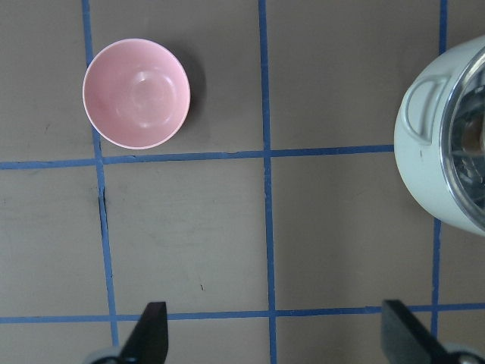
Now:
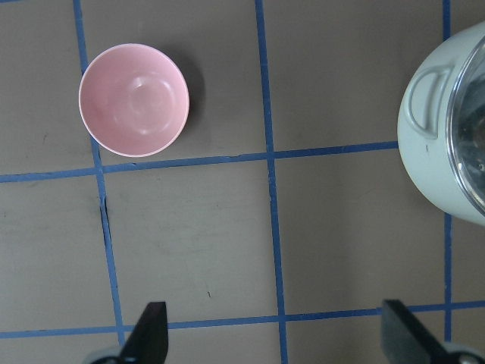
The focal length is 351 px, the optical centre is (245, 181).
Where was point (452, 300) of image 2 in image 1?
[439, 302]
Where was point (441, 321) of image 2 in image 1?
[428, 321]
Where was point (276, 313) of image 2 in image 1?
[266, 308]
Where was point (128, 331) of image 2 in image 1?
[121, 322]
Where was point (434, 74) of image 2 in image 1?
[432, 83]
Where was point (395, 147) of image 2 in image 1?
[391, 151]
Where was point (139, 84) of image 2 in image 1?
[142, 78]
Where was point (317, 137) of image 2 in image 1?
[314, 138]
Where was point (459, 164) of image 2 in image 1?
[450, 170]
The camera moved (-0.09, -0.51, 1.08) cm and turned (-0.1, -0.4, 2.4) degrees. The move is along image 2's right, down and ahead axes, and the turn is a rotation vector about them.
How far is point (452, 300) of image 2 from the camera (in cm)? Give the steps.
In image 1: (439, 302)
Lens distortion: small
Corrected for the turn = (439, 302) rotated by (0.1, 0.4, -2.4) degrees = (447, 293)
Disparity in y = 293 − 300 = -7 px, too small to triangulate
Depth ≈ 50.1 cm
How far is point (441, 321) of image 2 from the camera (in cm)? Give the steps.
In image 1: (428, 321)
Lens distortion: small
Corrected for the turn = (428, 321) rotated by (0.1, 0.4, -2.4) degrees = (437, 313)
Disparity in y = 313 − 321 = -8 px, too small to triangulate
Depth ≈ 50.5 cm
